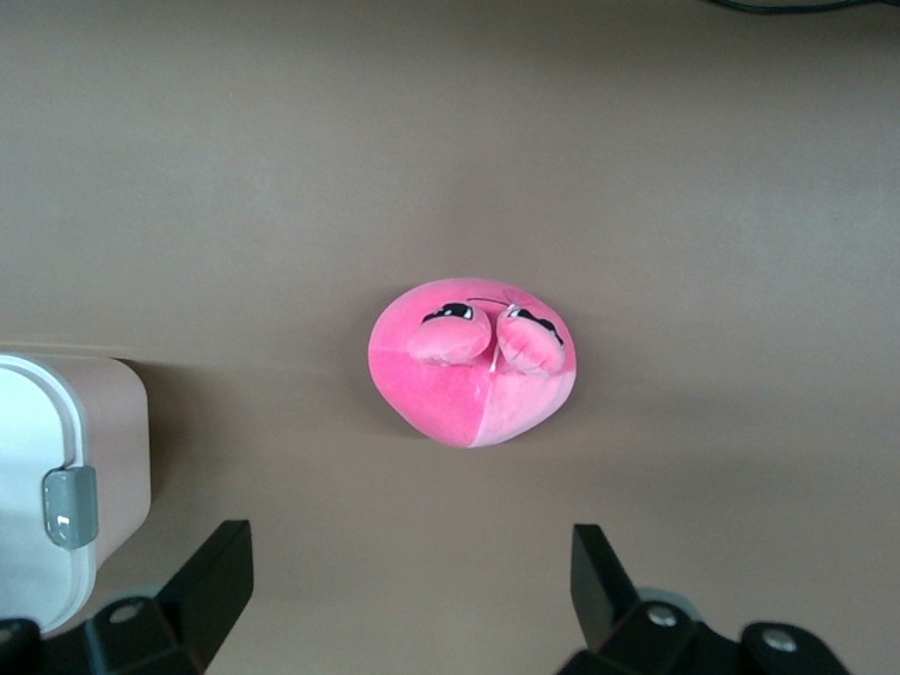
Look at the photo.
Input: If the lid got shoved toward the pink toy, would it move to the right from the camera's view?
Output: yes
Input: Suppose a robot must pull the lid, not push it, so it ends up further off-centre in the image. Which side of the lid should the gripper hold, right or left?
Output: left
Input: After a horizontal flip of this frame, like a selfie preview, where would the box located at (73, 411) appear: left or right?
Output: right
